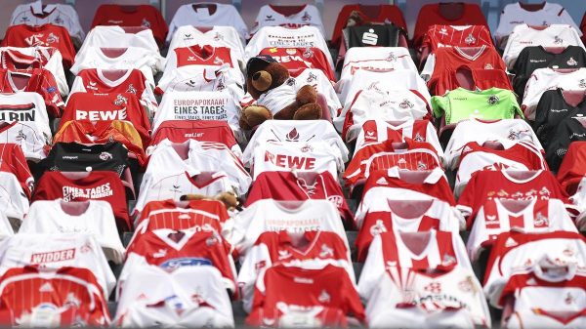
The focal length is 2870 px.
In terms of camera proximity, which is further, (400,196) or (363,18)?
(363,18)

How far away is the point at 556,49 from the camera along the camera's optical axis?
22.7 m

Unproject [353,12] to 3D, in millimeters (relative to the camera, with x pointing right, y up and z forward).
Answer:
(505, 1281, 24141)

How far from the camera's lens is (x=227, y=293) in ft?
52.1

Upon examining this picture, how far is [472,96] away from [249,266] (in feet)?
16.0

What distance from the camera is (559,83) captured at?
70.0 ft

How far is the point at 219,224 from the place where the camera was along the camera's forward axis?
17.0 metres

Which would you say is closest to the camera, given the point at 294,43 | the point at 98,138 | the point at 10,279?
the point at 10,279

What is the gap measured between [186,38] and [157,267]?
7.38 meters

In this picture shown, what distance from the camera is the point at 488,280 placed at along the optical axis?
642 inches

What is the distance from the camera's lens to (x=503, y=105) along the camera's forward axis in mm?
20859

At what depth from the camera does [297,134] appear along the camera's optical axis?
19.7 m

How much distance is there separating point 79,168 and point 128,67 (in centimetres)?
354

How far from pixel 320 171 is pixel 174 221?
5.96 feet

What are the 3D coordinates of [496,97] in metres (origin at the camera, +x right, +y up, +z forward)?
(1.49, 0.49, 20.95)

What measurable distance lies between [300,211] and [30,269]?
2.05 meters

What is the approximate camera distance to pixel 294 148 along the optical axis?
19047mm

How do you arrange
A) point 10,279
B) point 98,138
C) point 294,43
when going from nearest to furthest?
point 10,279 → point 98,138 → point 294,43

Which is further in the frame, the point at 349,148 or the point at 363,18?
the point at 363,18

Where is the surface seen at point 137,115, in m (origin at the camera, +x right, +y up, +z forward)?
(-1.11, 0.35, 20.50)

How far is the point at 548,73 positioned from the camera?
21516 millimetres

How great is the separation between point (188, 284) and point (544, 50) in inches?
297

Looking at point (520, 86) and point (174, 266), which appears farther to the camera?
point (520, 86)
